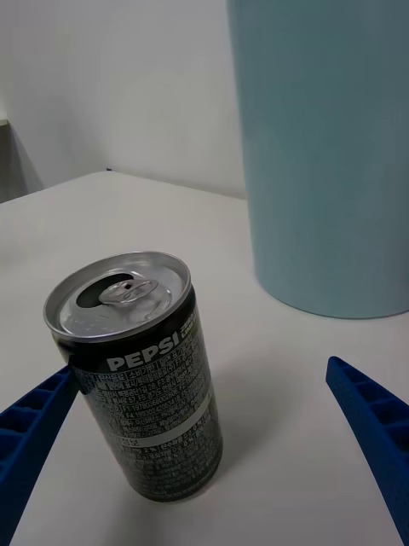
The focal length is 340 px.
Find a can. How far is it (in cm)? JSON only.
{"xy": [144, 376], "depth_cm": 11.1}
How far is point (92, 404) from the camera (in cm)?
12.3
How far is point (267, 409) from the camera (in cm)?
18.6
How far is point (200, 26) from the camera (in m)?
0.401
